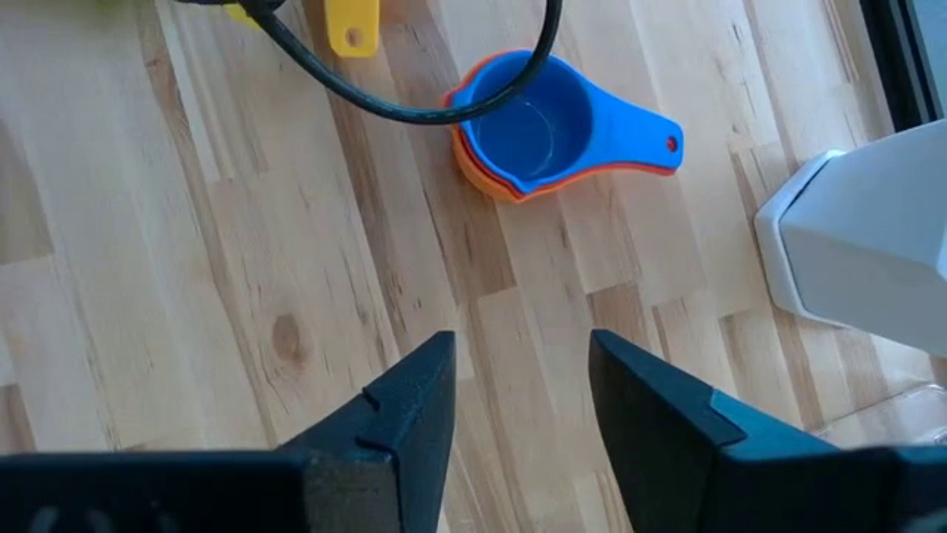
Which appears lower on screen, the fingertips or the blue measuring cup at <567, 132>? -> The fingertips are lower in the image.
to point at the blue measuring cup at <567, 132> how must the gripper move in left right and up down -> Jog 4.0 cm to the right and 3.0 cm up.
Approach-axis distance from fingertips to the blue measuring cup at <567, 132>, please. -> The blue measuring cup at <567, 132>: 21.1 cm.
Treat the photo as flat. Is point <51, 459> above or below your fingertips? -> In the photo, point <51, 459> is below the fingertips.
